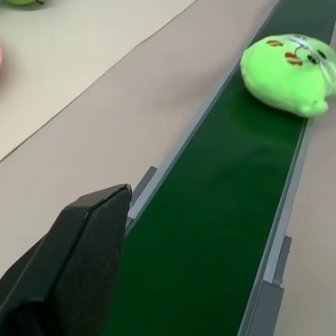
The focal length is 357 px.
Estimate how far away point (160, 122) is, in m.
0.372
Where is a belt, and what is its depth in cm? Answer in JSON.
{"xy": [218, 220], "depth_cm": 21.8}
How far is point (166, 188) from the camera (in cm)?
22.7
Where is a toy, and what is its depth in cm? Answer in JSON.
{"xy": [295, 71], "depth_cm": 27.9}
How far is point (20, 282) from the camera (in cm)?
6.0
